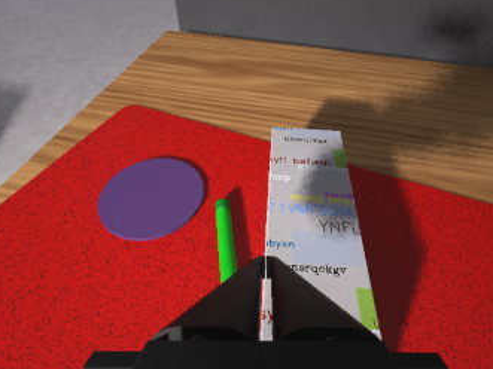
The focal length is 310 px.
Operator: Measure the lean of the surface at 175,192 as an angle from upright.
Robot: approximately 90 degrees
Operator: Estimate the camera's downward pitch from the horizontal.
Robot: approximately 50 degrees
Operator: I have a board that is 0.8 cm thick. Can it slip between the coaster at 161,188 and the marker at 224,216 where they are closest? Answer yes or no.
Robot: yes
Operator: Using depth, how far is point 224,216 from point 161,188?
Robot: approximately 7.6 cm
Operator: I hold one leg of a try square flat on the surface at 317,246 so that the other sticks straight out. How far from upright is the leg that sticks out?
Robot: approximately 0 degrees
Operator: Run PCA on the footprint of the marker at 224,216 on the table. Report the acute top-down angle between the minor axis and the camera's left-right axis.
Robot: approximately 7 degrees
